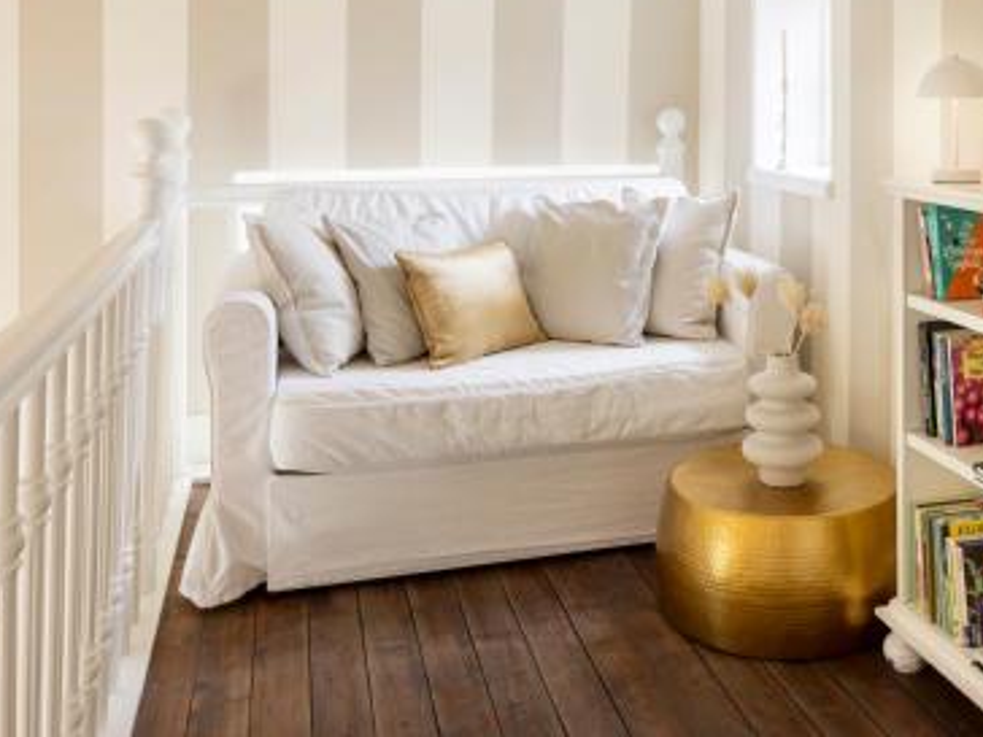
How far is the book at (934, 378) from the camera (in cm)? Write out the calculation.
Edge pixels: (942, 320), (925, 432)
True size ≈ 25.9 cm
Size in pixels = √((942 − 925)² + (432 − 320)²) = 113 px
Focal length ≈ 1140 px
Depth = focal length × true size ÷ size in pixels = 1140 × 25.9 ÷ 113 = 261.3 cm
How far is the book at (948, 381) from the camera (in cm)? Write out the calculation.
Edge pixels: (951, 329), (944, 442)
True size ≈ 25.4 cm
Size in pixels = √((951 − 944)² + (442 − 329)²) = 113 px
Depth = focal length × true size ÷ size in pixels = 1140 × 25.4 ÷ 113 = 256.2 cm
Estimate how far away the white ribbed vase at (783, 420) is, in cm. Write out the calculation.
Edge pixels: (783, 354), (783, 487)
True size ≈ 33.3 cm
Size in pixels = 487 − 354 = 133 px
Depth = focal length × true size ÷ size in pixels = 1140 × 33.3 ÷ 133 = 285.4 cm
